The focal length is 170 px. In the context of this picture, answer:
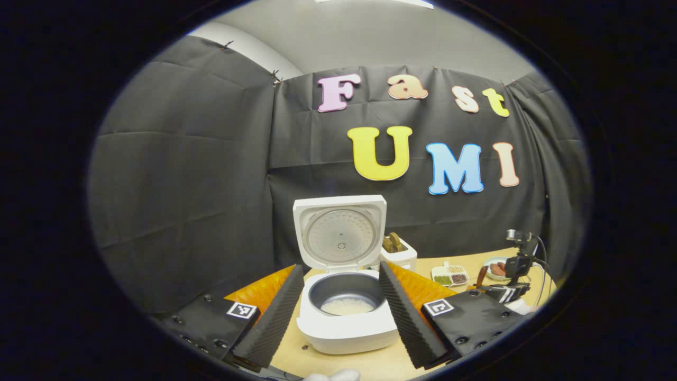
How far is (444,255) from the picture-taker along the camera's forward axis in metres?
0.825

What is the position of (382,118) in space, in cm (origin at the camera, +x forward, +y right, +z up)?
(86.9, 25.6, 48.9)

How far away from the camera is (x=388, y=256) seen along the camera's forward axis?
0.571 metres

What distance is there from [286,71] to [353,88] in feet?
6.251

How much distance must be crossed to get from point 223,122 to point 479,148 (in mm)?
1466

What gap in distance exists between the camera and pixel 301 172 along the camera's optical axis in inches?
38.45

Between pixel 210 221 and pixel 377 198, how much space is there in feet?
2.410

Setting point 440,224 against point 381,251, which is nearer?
point 381,251

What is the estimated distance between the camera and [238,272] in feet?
2.272

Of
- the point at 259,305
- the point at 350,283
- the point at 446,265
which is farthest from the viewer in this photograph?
the point at 446,265

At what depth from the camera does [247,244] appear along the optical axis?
0.795 m

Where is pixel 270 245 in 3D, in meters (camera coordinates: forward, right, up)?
(0.953, -0.430, -0.376)

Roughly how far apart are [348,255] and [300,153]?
0.733m

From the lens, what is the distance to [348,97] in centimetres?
91.9

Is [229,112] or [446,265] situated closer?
[446,265]

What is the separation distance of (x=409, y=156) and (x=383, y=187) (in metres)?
0.245

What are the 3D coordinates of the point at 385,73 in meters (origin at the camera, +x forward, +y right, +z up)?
(0.848, 0.320, 0.919)

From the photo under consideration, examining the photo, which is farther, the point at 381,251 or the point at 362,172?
the point at 362,172

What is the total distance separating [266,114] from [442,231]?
1420 mm

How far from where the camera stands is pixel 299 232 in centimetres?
45.0

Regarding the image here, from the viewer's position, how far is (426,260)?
0.708 metres

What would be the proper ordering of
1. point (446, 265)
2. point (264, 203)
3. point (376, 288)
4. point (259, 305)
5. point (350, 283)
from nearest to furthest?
point (259, 305), point (376, 288), point (350, 283), point (446, 265), point (264, 203)

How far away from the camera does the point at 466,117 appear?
2.379 feet
